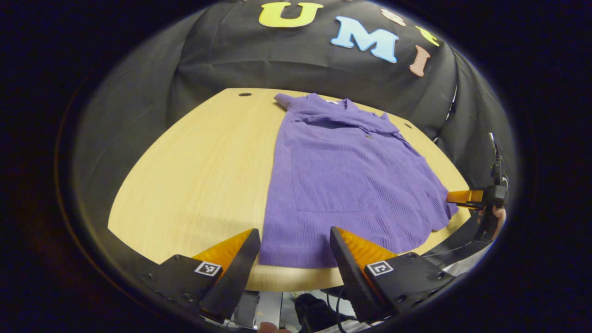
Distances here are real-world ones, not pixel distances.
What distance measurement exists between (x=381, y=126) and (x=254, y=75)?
2.265 ft

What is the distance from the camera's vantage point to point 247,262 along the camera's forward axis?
0.096 metres

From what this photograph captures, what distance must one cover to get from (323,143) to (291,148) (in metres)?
0.074

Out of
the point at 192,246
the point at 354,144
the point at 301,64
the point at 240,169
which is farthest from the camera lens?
the point at 301,64

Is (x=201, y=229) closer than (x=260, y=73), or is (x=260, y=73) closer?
(x=201, y=229)

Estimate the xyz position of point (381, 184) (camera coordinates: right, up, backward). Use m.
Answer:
(0.162, -0.031, -0.244)

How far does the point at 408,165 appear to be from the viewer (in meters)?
0.316

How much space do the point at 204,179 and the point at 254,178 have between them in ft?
0.282

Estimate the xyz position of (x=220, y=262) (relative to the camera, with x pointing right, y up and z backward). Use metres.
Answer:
(-0.053, -0.074, -0.075)

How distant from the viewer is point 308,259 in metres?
0.144

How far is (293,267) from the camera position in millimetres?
135

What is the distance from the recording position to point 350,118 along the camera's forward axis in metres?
0.418

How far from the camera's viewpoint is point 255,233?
136 mm

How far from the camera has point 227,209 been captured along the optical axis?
180 millimetres

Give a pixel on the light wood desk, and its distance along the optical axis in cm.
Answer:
(198,171), 21.8 cm

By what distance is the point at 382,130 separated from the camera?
0.419 m

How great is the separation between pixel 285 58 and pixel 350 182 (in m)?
0.756

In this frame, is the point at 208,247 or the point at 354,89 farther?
the point at 354,89
